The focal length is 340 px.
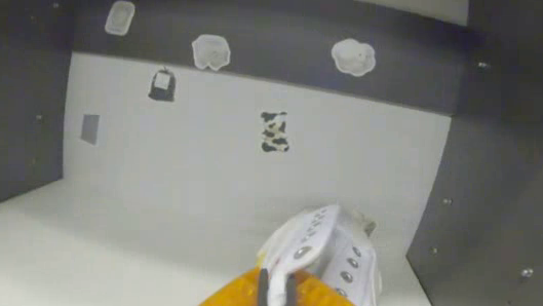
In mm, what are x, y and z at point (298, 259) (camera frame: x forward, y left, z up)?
(142, -12, -55)

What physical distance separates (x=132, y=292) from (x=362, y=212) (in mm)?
274

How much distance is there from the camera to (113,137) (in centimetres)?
39.4

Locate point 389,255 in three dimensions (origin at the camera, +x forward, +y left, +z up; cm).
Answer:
(38.9, -15.1, -15.2)

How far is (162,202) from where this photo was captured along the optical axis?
411 mm

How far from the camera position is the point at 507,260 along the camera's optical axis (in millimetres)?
174

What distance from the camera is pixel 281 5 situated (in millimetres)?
334

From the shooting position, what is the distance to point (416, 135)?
13.96 inches

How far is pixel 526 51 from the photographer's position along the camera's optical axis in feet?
0.631

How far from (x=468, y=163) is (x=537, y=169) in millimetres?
113

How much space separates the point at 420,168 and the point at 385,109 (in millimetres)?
92

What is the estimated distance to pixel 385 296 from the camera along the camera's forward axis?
0.301 meters

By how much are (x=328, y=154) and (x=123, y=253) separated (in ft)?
0.836

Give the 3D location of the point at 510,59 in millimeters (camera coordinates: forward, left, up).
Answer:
(218, -207, 87)

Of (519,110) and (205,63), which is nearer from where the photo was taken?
(519,110)

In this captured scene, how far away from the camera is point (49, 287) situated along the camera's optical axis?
21.1 centimetres

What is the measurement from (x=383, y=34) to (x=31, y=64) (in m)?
0.416

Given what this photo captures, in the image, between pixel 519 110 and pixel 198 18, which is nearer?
pixel 519 110

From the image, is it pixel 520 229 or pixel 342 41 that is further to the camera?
pixel 342 41

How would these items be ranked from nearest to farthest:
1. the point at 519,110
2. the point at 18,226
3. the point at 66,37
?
the point at 519,110 → the point at 18,226 → the point at 66,37

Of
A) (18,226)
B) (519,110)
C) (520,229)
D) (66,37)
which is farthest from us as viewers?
(66,37)

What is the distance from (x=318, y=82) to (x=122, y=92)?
0.241 m

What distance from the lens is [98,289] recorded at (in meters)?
0.233
